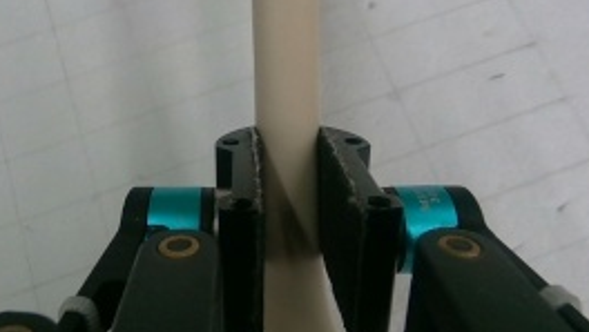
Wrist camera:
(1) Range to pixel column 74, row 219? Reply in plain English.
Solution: About 13.7 cm from the camera.
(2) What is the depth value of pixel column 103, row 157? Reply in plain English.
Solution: Around 14.3 cm.
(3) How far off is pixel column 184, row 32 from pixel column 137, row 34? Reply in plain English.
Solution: I'd say 1.5 cm.
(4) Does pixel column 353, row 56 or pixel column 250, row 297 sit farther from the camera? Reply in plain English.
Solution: Pixel column 353, row 56 is deeper.
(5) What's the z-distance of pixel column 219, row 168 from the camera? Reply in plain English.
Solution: Depth: 9.6 cm.
